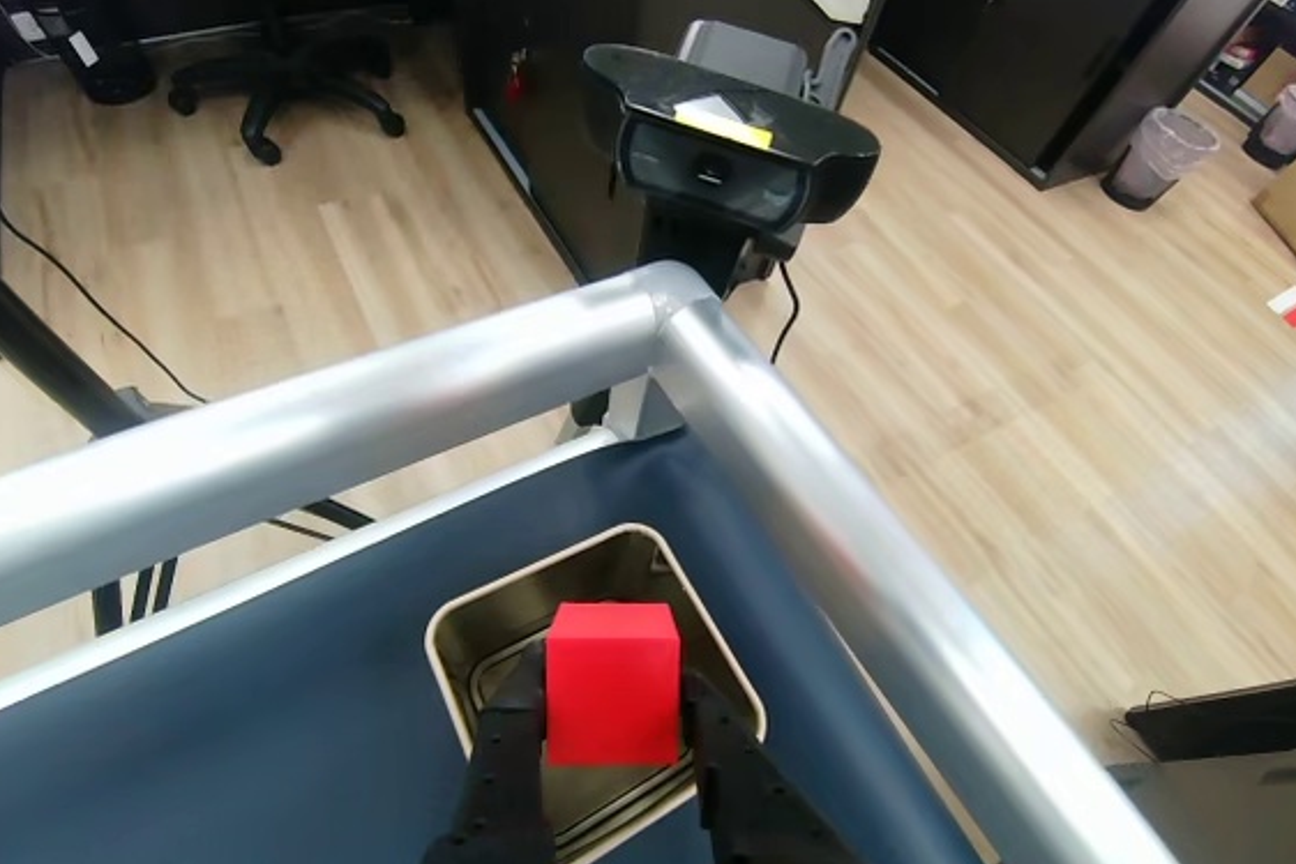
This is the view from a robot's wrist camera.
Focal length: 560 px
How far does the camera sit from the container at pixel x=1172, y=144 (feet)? around 5 feet
